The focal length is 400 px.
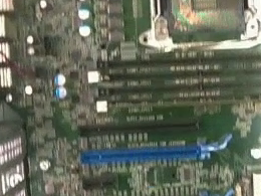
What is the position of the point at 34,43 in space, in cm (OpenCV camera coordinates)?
(-7.2, -4.1, 30.3)

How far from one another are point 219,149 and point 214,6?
0.355 ft

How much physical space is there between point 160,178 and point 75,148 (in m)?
0.07

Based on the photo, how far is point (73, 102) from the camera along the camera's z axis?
30.6 cm

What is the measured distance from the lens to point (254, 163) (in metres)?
0.30

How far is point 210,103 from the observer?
298 mm

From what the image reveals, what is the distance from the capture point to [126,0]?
30.3 cm

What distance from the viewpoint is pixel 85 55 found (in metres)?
0.30

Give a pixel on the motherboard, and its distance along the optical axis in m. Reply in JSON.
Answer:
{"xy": [167, 162], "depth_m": 0.306}

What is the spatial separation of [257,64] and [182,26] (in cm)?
6.5

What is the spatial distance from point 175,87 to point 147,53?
33 mm

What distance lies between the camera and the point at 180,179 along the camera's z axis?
1.004 ft

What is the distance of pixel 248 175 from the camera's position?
0.999 ft

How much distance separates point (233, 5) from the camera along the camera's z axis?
0.30m

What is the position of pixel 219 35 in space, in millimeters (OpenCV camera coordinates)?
(68, -48, 300)
